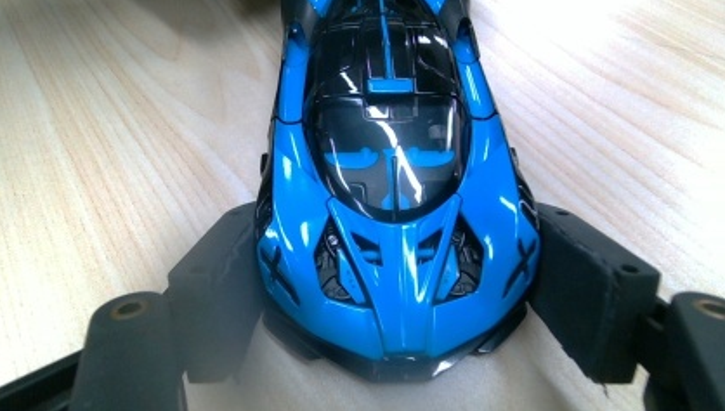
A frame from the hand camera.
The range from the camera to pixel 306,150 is 3.3 inches.
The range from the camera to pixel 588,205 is 4.6 inches.
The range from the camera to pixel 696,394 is 1.9 inches.
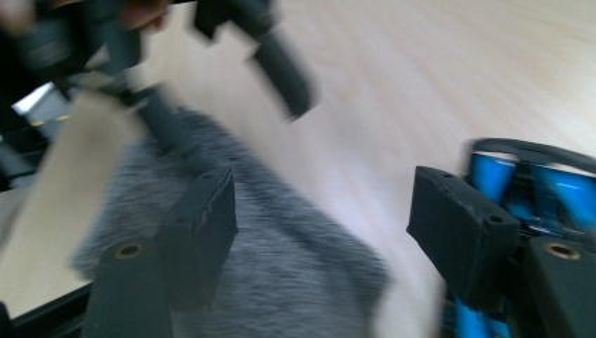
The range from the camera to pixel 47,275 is 7.1 inches.
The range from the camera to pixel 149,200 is 7.7 inches.
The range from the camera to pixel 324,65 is 11.9 inches.
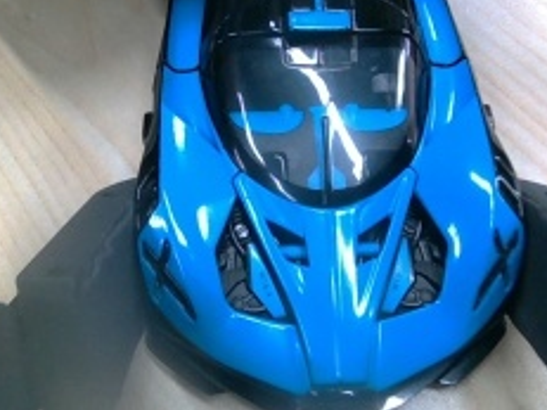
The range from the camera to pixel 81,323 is 2.6 inches.
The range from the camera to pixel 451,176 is 3.2 inches.
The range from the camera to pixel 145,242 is 3.0 inches.
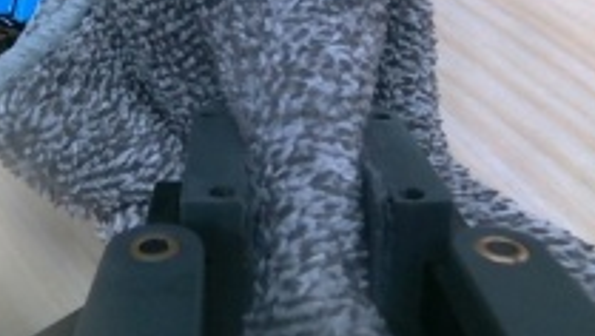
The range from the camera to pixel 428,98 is 4.1 inches.
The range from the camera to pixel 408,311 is 2.9 inches.
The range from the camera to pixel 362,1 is 3.1 inches.
